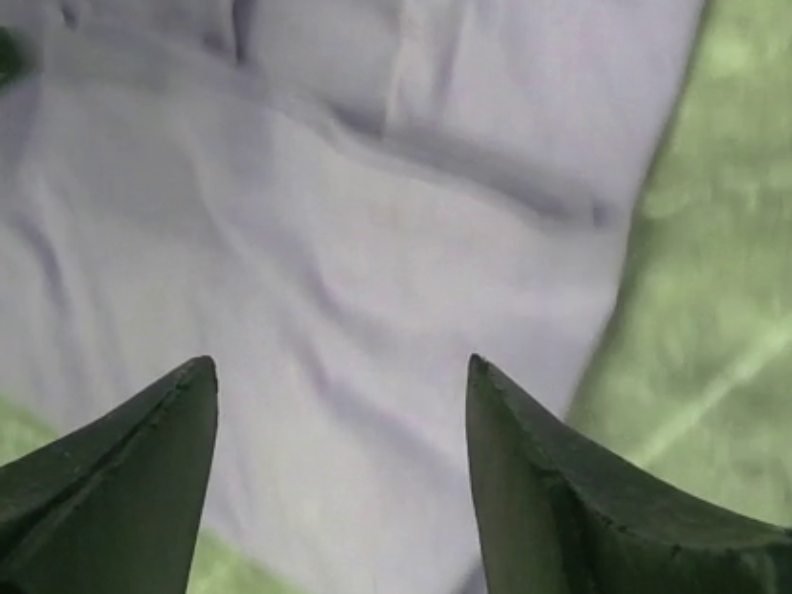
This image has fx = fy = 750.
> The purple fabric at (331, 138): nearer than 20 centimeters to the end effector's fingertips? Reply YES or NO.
YES.
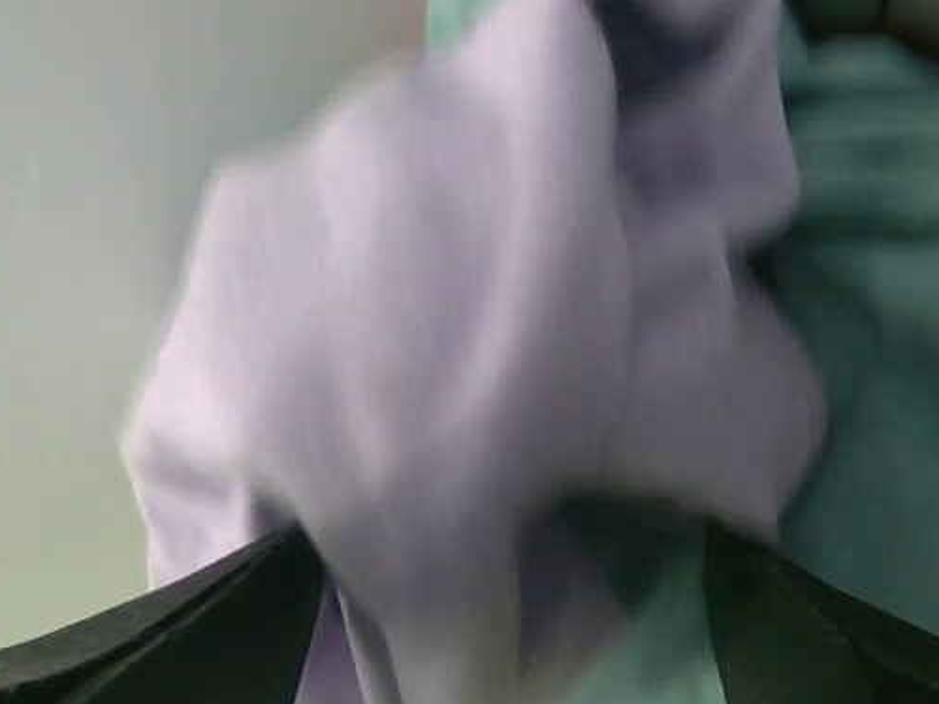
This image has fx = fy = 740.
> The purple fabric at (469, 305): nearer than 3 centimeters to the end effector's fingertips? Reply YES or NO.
NO.
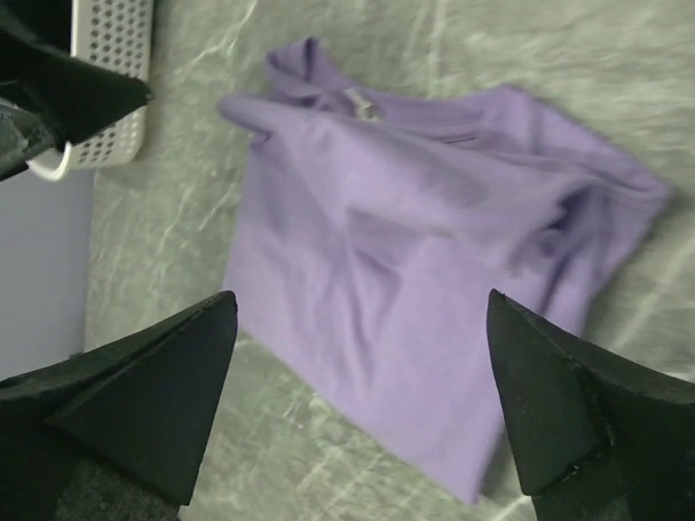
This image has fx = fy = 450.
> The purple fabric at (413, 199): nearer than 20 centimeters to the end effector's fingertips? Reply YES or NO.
YES.
